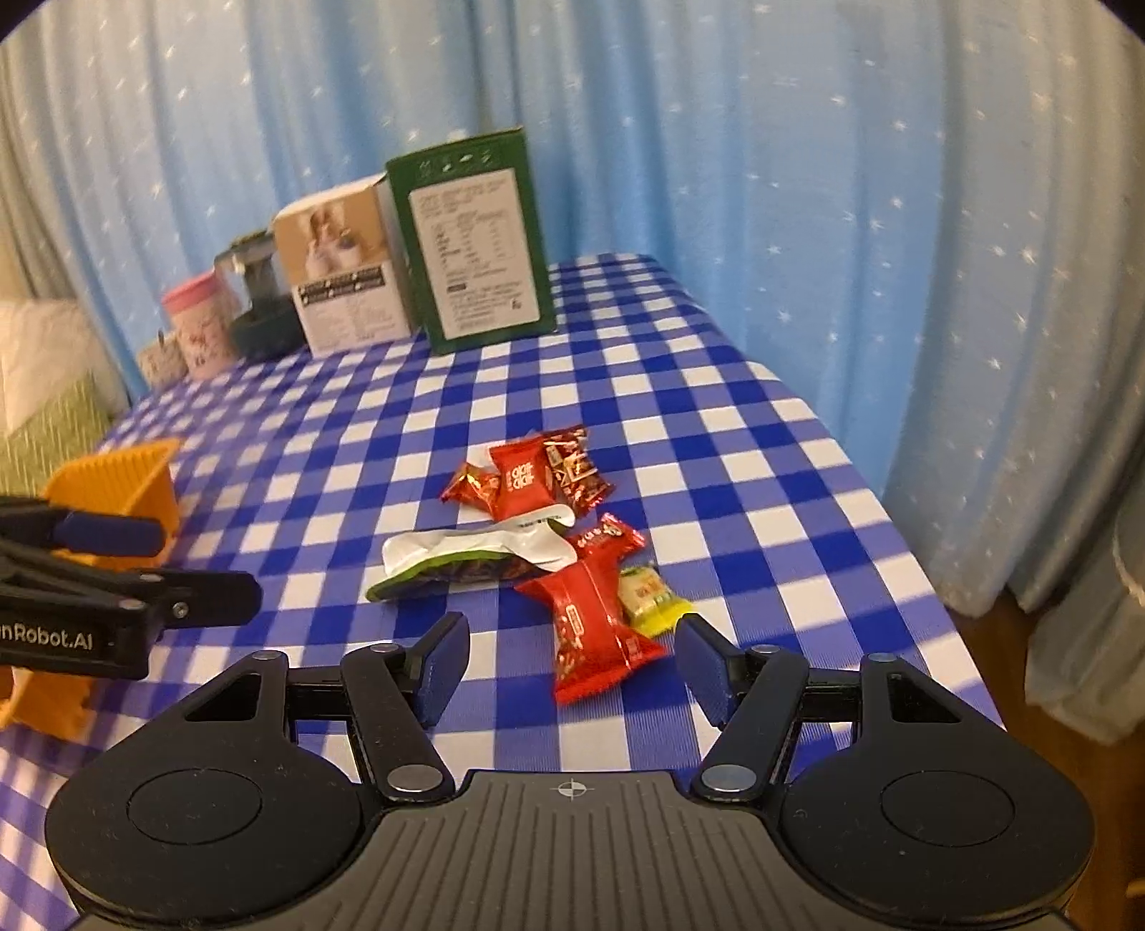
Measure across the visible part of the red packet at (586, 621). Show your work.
Real span ~ 5.7 cm
Edge pixels: (563, 568), (615, 684)
Span in pixels = sqrt((615 - 563)**2 + (684 - 568)**2) = 127 px
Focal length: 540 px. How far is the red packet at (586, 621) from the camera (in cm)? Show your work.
Depth = focal length * real span / span in pixels = 540 * 5.7 / 127 = 24.2 cm
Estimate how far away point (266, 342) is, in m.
0.59
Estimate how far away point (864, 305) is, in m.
0.74
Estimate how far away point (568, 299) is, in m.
0.59
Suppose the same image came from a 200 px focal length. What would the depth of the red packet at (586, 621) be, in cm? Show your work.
Depth = focal length * real span / span in pixels = 200 * 5.7 / 127 = 9.0 cm
